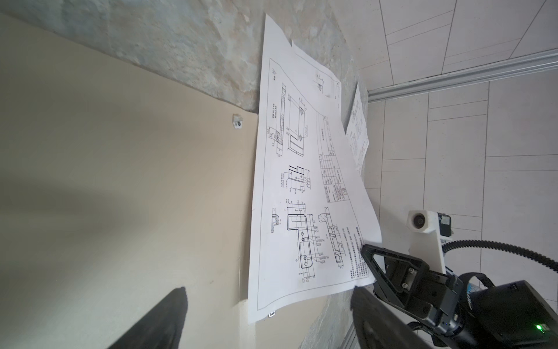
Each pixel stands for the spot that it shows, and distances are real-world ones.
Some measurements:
Say how far the point at (451, 294) is from the point at (199, 288).

Estimated: 0.287 meters.

Say how far the point at (459, 320) is from the point at (450, 142).

Estimated: 0.556 meters.

Say how far the point at (129, 283) is from the point at (156, 94).

Estimated: 0.113 meters.

i need the depth for the point at (450, 142)

It's about 0.602 meters away.

